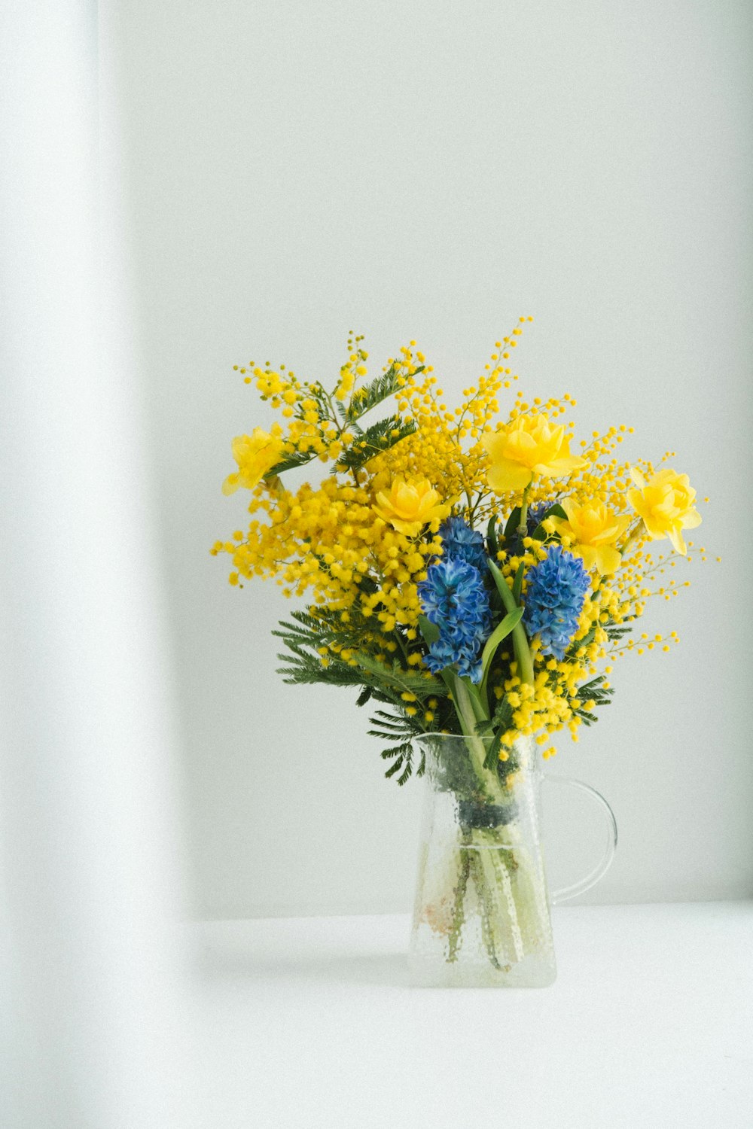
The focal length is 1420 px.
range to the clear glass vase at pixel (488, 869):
104.3 cm
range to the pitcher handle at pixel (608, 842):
111.8 cm
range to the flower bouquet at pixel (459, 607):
98.2 cm
